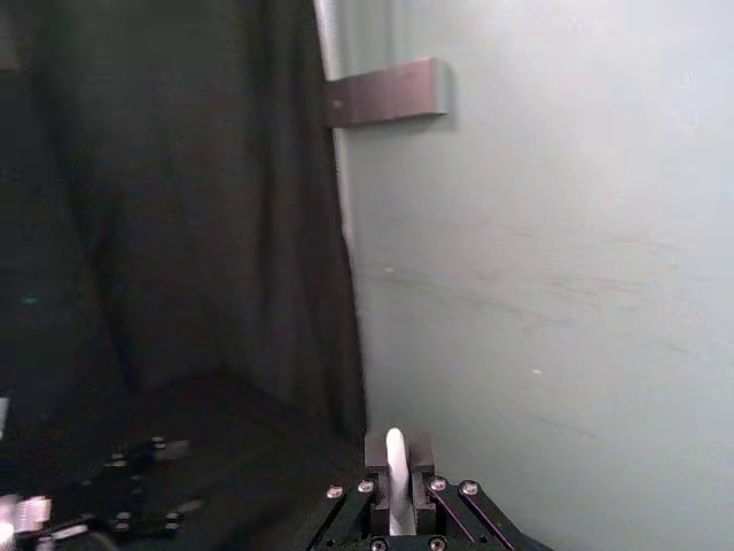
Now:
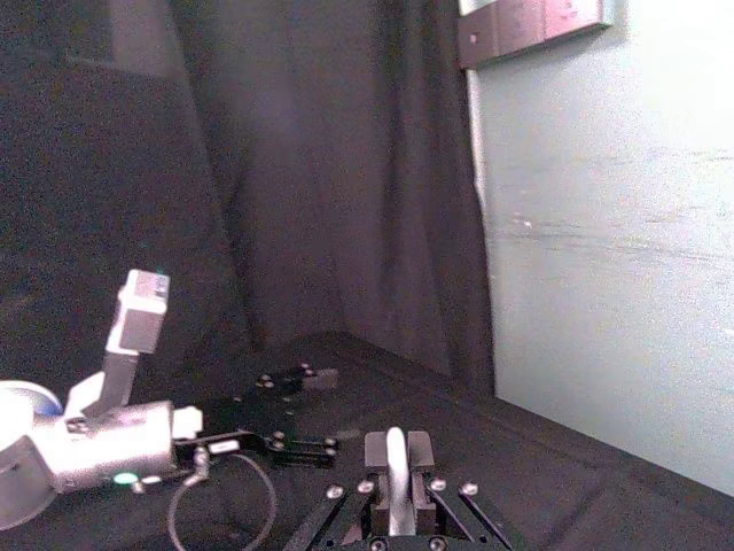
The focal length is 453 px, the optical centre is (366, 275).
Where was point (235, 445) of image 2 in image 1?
[83, 528]
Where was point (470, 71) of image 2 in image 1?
[337, 129]
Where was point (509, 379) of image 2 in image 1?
[378, 402]
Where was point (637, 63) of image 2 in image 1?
[465, 148]
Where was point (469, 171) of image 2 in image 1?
[338, 218]
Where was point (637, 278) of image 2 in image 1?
[471, 323]
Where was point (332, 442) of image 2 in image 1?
[174, 516]
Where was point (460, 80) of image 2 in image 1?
[328, 137]
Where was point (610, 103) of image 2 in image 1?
[447, 177]
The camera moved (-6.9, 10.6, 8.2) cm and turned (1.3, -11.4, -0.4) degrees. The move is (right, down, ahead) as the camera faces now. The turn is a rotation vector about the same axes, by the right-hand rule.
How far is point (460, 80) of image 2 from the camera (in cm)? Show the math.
Same point in image 1: (328, 137)
Lens distortion: small
Corrected for the turn = (328, 137) rotated by (-1.3, 11.4, 0.4) degrees = (419, 148)
Disparity in y = 148 - 80 = 68 px
Pixels from centre = 148 - 275 = -127 px
Depth = (focal length * move down - pixels from centre * move ahead) / disparity = (453 * 10.6 - (-127) * 8.2) / 68 = (4801.8 - (-1041.4)) / 68 = 5843.2 / 68 = 85.9 cm
